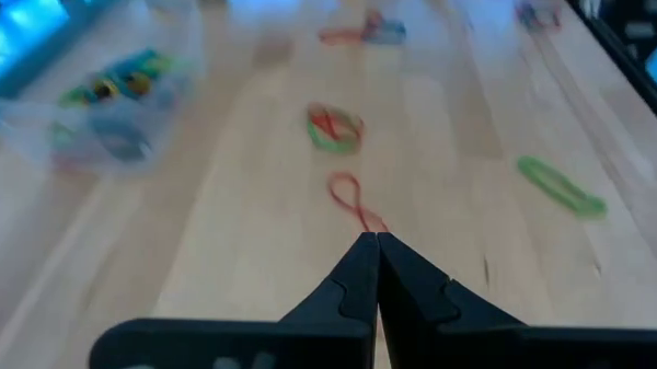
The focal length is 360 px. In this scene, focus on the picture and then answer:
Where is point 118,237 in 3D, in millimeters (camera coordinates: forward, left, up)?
(281, 166, -42)

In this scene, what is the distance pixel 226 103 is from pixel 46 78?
0.222 metres

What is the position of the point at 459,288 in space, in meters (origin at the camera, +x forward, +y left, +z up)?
(0.069, -0.026, -0.020)

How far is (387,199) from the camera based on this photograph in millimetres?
307

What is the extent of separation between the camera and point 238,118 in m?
0.375

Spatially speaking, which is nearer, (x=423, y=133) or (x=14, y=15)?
(x=423, y=133)

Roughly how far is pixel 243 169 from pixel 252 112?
83 mm

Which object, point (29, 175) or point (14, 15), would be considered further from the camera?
point (14, 15)

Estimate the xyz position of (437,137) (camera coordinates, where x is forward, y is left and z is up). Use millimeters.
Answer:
(360, -111, 48)

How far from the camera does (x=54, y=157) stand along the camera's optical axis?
330mm

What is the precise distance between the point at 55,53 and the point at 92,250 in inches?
12.77

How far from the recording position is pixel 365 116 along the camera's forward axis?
38.0 cm

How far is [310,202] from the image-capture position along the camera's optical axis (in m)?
0.306

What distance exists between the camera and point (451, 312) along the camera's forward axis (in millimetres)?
60

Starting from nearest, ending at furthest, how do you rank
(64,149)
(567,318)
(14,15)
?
1. (567,318)
2. (64,149)
3. (14,15)

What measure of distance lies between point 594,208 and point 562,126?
0.110 meters

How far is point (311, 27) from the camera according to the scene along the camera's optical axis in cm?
50.4

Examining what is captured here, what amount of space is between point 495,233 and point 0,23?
0.666 metres

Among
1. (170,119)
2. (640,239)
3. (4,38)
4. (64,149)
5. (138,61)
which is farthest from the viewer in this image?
(4,38)

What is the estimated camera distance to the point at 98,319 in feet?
0.785

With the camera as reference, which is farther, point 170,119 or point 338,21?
point 338,21

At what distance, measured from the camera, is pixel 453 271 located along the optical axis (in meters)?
0.265

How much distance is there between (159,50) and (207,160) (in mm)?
220
